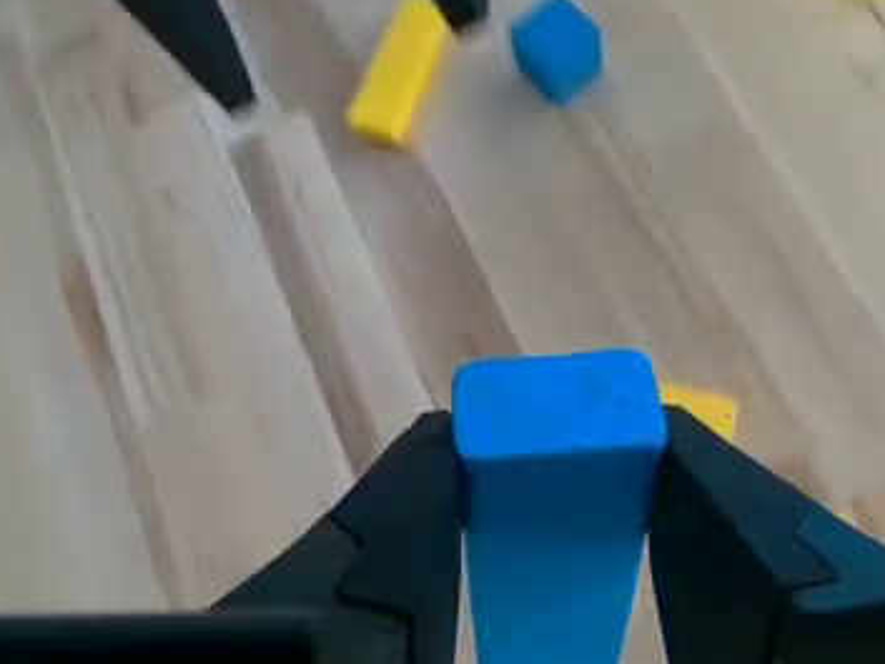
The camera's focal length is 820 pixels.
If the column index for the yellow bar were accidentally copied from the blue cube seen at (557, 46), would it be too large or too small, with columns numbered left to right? too large
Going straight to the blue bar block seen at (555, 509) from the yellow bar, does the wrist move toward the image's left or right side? right
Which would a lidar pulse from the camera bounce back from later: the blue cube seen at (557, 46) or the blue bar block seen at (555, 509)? the blue cube
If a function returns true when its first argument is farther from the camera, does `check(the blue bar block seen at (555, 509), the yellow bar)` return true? no
